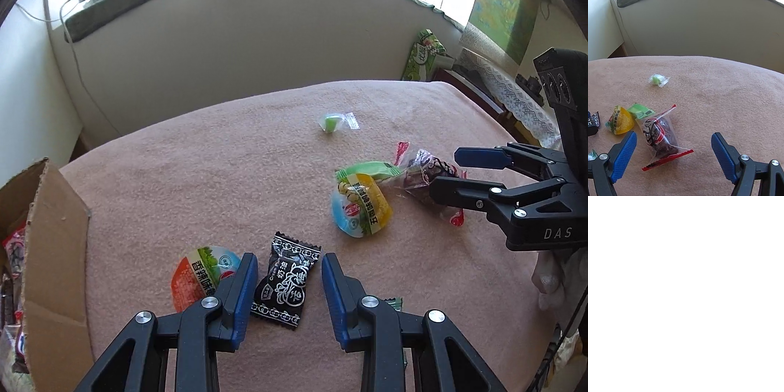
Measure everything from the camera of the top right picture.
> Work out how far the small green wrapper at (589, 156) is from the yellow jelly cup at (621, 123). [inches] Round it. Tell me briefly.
3 inches
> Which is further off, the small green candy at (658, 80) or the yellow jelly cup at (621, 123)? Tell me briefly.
I think the small green candy.
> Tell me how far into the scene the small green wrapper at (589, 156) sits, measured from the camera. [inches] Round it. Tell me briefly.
Looks like 4 inches.
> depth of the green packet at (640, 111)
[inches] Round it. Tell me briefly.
I'd say 6 inches.
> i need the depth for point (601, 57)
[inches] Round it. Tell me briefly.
Somewhere near 20 inches.
